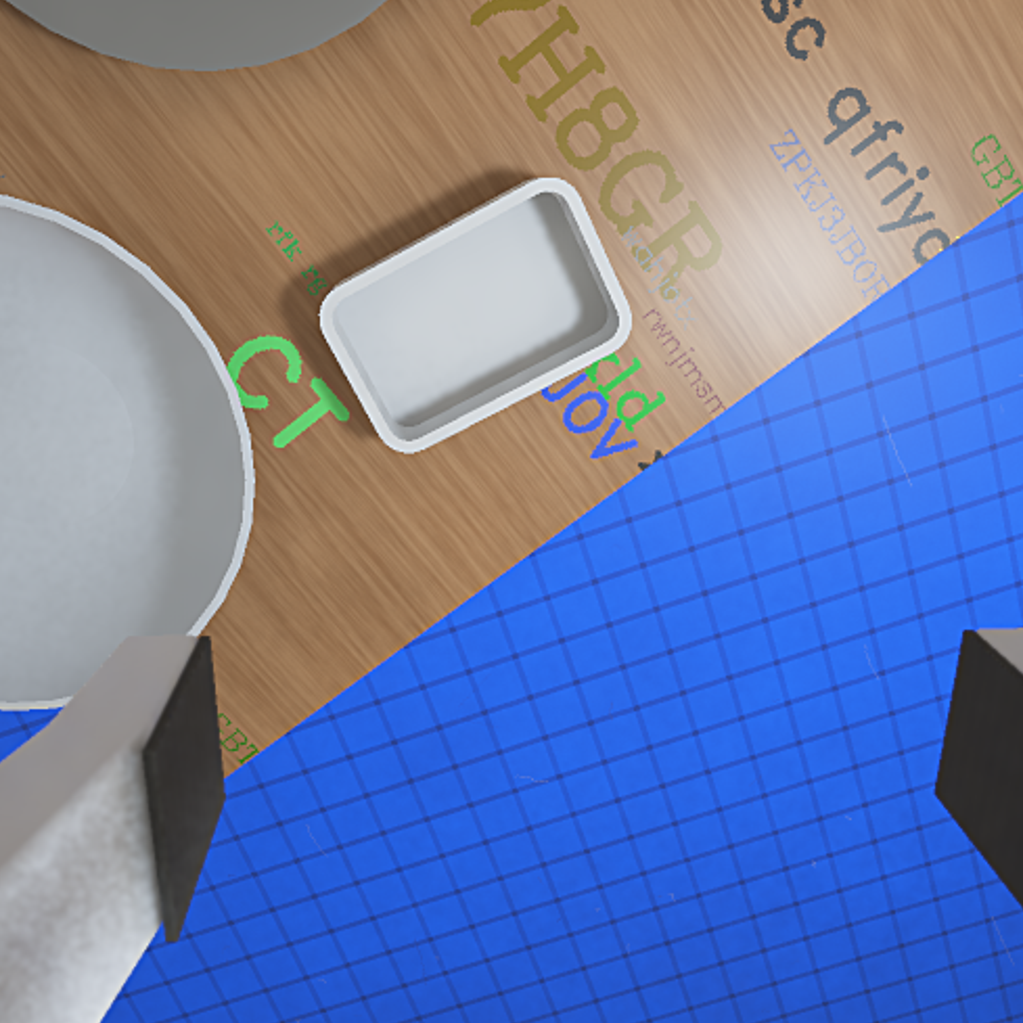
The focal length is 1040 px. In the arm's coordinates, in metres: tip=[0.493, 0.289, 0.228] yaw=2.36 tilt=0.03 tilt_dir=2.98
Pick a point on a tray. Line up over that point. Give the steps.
Tray: at (478, 314)
Spot straight below the gripper: (465, 349)
Error right in the picture ≈ 0.004 m
Error up in the picture ≈ 0.013 m
Picture right, in the arm's axes = (cos(yaw), sin(yaw)) = (cos(2.36), sin(2.36)) = (-0.710, 0.704)
Picture up, in the arm's axes = (-sin(yaw), cos(yaw)) = (-0.704, -0.710)
Move = error right × picture right + error up × picture up = 0.004 × (-0.710, 0.704) + 0.013 × (-0.704, -0.710) = (-0.012, -0.006) m
Goal = tip + move = (0.493, 0.289) + (-0.012, -0.006) = (0.481, 0.283) m
Length of the move = √((-0.012)² + (-0.006)²) = 0.013 m
Lined up before moving (within 0.02 m)? 0.013 < 0.02, so yes
